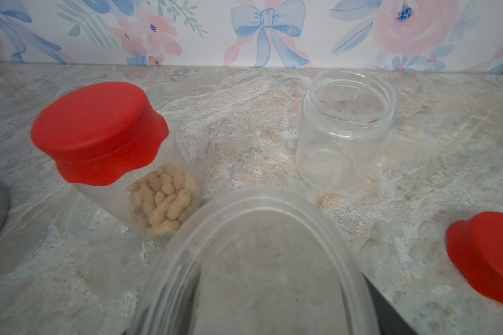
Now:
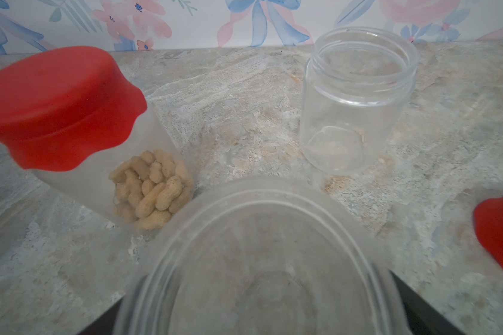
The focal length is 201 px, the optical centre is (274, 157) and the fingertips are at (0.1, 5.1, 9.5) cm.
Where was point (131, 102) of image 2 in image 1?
[158, 131]
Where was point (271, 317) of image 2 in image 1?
[267, 317]
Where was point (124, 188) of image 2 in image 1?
[139, 198]
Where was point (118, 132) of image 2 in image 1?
[147, 155]
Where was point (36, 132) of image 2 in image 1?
[87, 156]
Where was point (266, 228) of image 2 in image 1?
[264, 238]
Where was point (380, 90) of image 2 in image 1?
[364, 126]
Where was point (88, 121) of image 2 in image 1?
[125, 147]
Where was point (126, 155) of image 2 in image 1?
[149, 173]
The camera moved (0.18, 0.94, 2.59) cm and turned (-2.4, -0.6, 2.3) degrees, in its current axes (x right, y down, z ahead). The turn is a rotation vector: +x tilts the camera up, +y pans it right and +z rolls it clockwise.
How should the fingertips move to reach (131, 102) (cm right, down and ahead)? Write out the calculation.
Match in image 1: (158, 131)
Lens distortion: small
Without the rotation = (158, 131) rotated by (2.4, 0.6, -2.3) degrees = (159, 127)
Shift in x = 159 − 131 = 28 px
Pixels from centre = 159 − 274 = -115 px
Depth = (focal length × move right − pixels from centre × move ahead) / shift = (201 × 0.18 − (-115) × 2.59) / 28 = (36.18 − (-297.85)) / 28 = 334.03 / 28 = 11.9 cm
Right of the camera ≈ -8.5 cm
Down from the camera ≈ -3.0 cm
From the fingertips = (right, down, depth) − fingertips = (-8.5, -3.0, 11.9) − (0.1, 5.1, 9.5) = (-8.6, -8.1, 2.4) cm
Between the fingers? no
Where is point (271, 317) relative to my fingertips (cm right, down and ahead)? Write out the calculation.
Match in image 1: (267, 317)
Lens distortion: small, but non-square pixels can throw off triangulation
Depth by eye ≈ 14.5 cm
Right of the camera ≈ -0.2 cm
Down from the camera ≈ 10.8 cm
From the fingertips = (right, down, depth) − fingertips = (-0.2, 10.8, 14.5) − (0.1, 5.1, 9.5) = (-0.3, 5.7, 5.0) cm
Between the fingers? no
